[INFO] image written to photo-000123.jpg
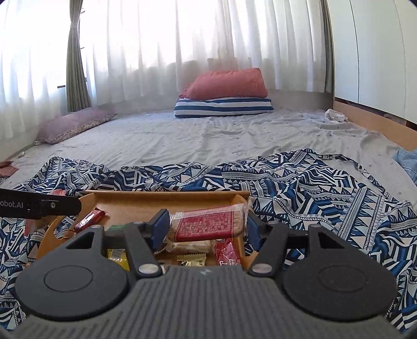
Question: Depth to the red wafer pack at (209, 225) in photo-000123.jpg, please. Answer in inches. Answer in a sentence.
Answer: The red wafer pack at (209, 225) in photo-000123.jpg has a depth from the camera of 5.1 inches.

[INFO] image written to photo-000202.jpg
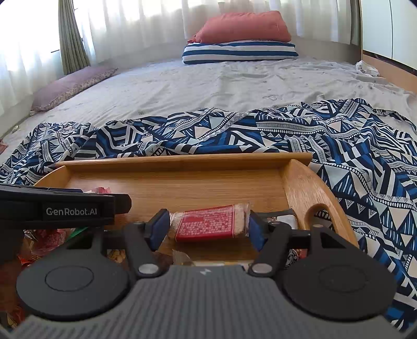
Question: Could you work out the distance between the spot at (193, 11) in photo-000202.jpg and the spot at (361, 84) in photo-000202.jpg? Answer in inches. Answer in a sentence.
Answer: The actual distance between the spot at (193, 11) in photo-000202.jpg and the spot at (361, 84) in photo-000202.jpg is close to 45.5 inches.

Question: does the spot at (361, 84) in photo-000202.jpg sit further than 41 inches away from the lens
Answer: No.

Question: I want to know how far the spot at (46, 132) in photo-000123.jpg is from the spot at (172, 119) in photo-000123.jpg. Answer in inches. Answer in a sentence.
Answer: Measured in 3D, the distance from the spot at (46, 132) in photo-000123.jpg to the spot at (172, 119) in photo-000123.jpg is 38.9 inches.

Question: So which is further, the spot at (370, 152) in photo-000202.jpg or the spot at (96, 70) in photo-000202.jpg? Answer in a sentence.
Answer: Given the spot at (370, 152) in photo-000202.jpg and the spot at (96, 70) in photo-000202.jpg, the farther one from the lens is the spot at (96, 70) in photo-000202.jpg.

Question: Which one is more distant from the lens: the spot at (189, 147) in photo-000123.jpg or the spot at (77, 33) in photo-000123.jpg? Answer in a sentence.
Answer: Between the spot at (189, 147) in photo-000123.jpg and the spot at (77, 33) in photo-000123.jpg, the object deeper in the scene is the spot at (77, 33) in photo-000123.jpg.

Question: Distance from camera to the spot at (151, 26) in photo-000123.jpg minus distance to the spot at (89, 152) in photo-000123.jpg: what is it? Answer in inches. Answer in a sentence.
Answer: Measured from the camera, the spot at (151, 26) in photo-000123.jpg sits behind the spot at (89, 152) in photo-000123.jpg by 20.7 inches.

